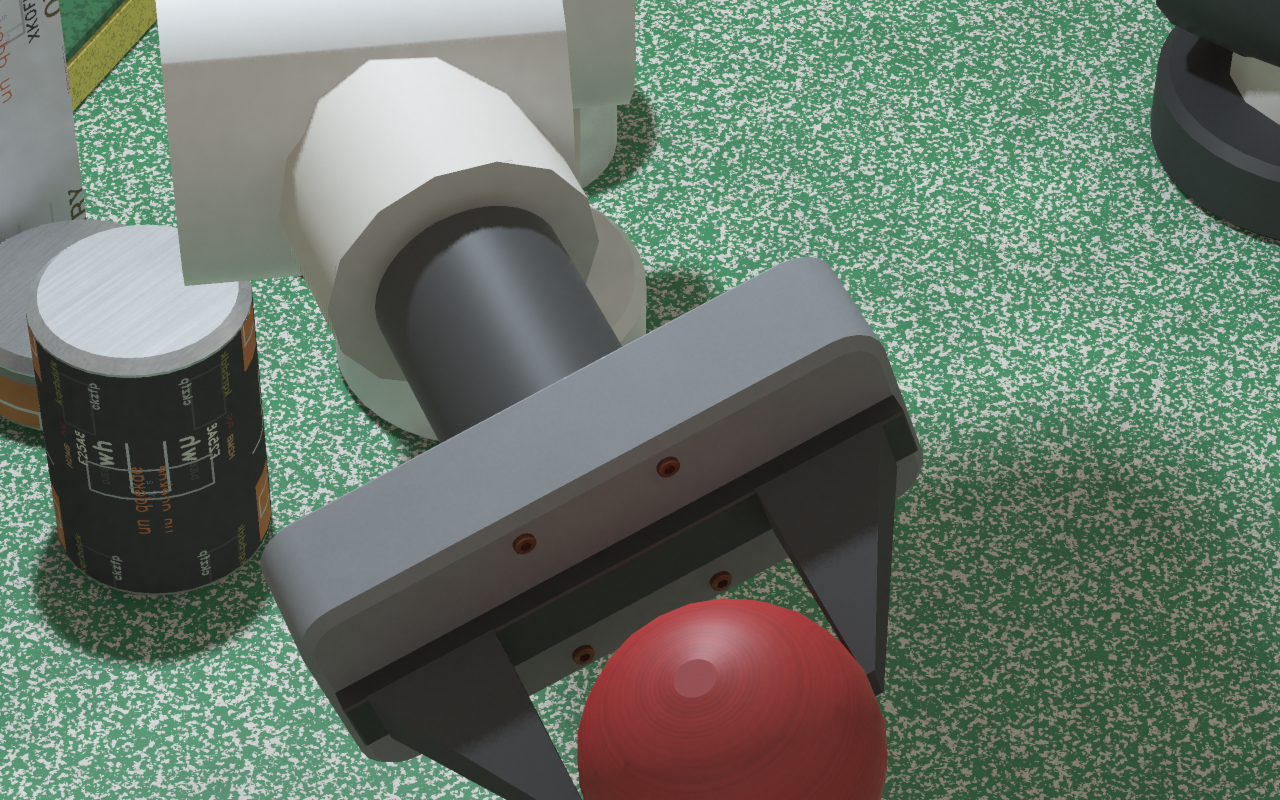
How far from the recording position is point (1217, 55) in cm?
142.6

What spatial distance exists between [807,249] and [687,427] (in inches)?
24.89

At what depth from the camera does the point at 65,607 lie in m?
1.257

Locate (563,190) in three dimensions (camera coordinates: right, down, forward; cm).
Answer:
(-1.7, -4.8, 84.2)

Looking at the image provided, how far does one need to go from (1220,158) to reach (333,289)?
0.627 metres

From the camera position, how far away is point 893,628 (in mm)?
1252

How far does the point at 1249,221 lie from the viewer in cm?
139.5

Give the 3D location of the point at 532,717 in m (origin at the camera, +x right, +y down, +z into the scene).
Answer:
(-0.022, 0.066, 0.761)

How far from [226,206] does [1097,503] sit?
516 millimetres

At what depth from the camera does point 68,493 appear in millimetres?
1238

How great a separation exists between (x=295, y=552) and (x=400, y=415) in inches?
21.14

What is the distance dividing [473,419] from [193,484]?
1.451 feet

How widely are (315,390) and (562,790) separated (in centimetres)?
60.0

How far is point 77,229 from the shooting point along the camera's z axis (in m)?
1.347

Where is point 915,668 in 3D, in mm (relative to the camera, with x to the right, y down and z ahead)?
(92, 90, 1238)

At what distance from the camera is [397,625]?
0.772 metres

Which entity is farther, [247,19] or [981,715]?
[981,715]

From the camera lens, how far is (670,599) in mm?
802

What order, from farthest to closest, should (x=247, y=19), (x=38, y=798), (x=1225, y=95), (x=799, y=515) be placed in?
(x=1225, y=95), (x=38, y=798), (x=247, y=19), (x=799, y=515)

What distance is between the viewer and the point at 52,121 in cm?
134.7

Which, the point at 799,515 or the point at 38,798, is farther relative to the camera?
the point at 38,798

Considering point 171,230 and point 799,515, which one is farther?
point 171,230

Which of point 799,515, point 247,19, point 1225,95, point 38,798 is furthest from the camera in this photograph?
point 1225,95
